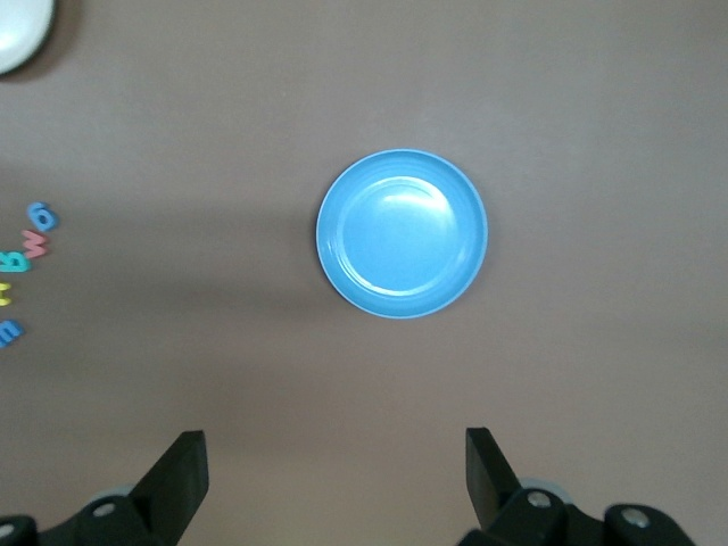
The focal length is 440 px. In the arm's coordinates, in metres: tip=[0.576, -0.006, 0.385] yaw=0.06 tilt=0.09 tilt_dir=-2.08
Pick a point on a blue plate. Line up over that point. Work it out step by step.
Blue plate: pixel (403, 224)
Spot straight below the gripper: (369, 265)
Offset right in the picture ≈ 0.041 m
Offset up in the picture ≈ 0.050 m
Picture right, in the arm's axes = (cos(yaw), sin(yaw)) = (cos(0.06), sin(0.06)) = (0.998, 0.060)
Picture up, in the arm's axes = (-sin(yaw), cos(yaw)) = (-0.060, 0.998)
Move = offset right * picture right + offset up * picture up = 0.041 * (0.998, 0.060) + 0.050 * (-0.060, 0.998) = (0.038, 0.052) m
New position = tip + move = (0.576, -0.006) + (0.038, 0.052) = (0.614, 0.046) m
Length of the move = sqrt(0.038^2 + 0.052^2) = 0.064 m
Lined up before the move (within 0.02 m)? 0.064 >= 0.02, so no
